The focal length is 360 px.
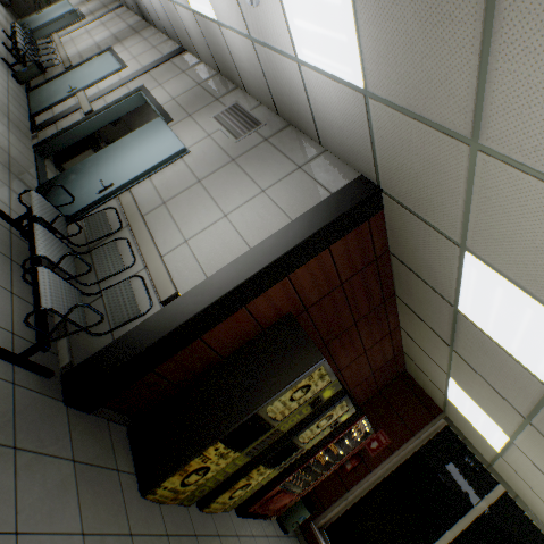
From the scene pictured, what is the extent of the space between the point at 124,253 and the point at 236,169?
5.15 ft

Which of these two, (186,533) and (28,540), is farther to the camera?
(186,533)

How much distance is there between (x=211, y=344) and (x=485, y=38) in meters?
3.18

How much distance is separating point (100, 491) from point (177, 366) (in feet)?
3.50

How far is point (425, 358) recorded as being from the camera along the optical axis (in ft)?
18.1

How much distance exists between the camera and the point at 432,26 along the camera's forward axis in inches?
68.1

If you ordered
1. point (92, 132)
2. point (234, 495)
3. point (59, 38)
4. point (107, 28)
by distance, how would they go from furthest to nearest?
point (59, 38) → point (107, 28) → point (92, 132) → point (234, 495)

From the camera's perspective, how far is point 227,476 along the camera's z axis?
3886 millimetres

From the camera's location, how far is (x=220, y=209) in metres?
3.98

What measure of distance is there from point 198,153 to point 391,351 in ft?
14.6

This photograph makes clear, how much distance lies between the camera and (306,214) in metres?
3.47

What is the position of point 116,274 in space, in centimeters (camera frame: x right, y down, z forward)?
(-152, 1, 373)

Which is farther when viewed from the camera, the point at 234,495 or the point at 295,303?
the point at 234,495

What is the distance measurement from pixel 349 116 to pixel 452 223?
127 centimetres

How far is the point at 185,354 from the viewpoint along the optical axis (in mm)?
3565

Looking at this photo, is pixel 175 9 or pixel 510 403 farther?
pixel 175 9

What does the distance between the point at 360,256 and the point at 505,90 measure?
8.07 feet

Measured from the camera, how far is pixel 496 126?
1.76m

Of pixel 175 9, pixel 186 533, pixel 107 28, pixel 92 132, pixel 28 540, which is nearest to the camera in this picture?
pixel 28 540

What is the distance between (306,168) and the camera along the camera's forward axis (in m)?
3.90

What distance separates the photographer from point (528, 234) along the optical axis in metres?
2.03

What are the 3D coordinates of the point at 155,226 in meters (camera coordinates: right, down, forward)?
(-1.30, -0.53, 4.18)

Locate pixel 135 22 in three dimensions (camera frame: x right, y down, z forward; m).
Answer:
(-3.56, -6.61, 9.47)
